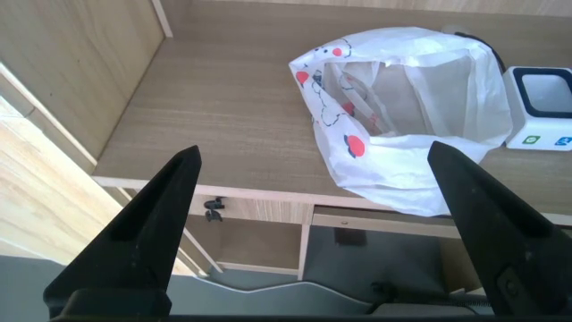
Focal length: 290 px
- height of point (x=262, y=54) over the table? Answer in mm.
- About 0 millimeters.
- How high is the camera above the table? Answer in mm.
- About 345 millimeters.
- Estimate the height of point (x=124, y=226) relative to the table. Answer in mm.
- About 264 millimeters.
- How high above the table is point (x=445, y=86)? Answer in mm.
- About 24 millimeters.
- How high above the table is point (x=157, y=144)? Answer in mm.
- About 0 millimeters.
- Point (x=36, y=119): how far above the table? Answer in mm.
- About 96 millimeters.
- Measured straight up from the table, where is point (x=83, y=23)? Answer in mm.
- About 128 millimeters.
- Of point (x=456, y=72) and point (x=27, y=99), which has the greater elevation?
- Point (x=27, y=99).
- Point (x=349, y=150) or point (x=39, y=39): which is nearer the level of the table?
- Point (x=349, y=150).
